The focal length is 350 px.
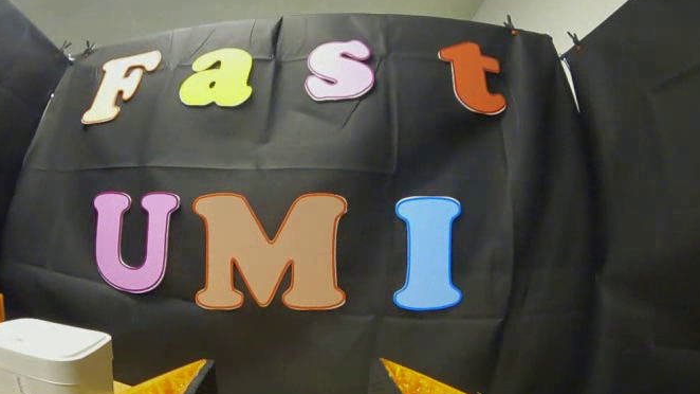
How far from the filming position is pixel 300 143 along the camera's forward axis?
84.8 cm

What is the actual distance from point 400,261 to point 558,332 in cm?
46.5

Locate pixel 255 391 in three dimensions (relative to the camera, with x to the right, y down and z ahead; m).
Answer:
(-0.201, 0.496, 0.653)

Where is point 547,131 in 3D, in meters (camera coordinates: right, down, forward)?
(0.565, -0.223, 0.867)

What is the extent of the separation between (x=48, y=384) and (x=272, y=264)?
0.535 metres

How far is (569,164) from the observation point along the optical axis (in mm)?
832

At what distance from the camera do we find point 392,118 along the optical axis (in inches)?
34.40

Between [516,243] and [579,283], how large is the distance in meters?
0.229

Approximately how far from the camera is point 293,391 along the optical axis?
65.6cm

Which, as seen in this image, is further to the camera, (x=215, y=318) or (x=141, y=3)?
(x=141, y=3)

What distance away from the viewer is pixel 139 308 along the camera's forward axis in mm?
692

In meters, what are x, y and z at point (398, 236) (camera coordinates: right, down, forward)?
(0.109, 0.097, 0.770)

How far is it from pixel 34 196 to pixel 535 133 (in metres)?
1.530

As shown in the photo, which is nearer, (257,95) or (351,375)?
(351,375)

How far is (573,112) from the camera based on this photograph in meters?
0.895

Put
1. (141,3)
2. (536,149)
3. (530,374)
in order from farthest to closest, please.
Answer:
(141,3) > (536,149) > (530,374)

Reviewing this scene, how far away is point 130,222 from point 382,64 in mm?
853

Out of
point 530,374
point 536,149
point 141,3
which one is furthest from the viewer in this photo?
point 141,3

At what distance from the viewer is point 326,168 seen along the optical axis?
0.813 m

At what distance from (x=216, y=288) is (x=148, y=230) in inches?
9.76

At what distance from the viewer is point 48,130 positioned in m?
0.886

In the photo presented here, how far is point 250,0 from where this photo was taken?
1.924 metres

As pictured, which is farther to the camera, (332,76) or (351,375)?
(332,76)
